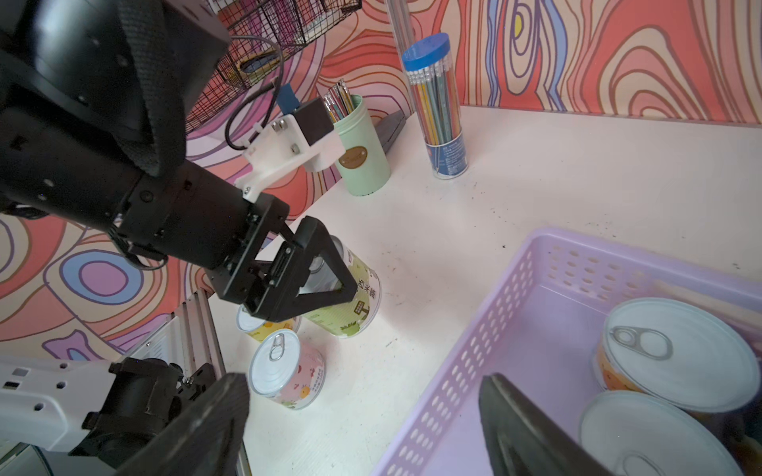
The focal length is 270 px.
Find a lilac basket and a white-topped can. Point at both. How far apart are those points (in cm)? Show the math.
Lilac basket: at (530, 338), depth ≈ 28.9 cm
White-topped can: at (287, 369), depth ≈ 31.2 cm
Difference across the image ≈ 27.4 cm
Depth difference = 31.2 - 28.9 = 2.3 cm
Total distance = sqrt(difference across the image^2 + depth difference^2) = sqrt(27.4^2 + 2.3^2) = 27.5 cm
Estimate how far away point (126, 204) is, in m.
0.145
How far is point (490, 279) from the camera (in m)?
0.349
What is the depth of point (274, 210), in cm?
17.5
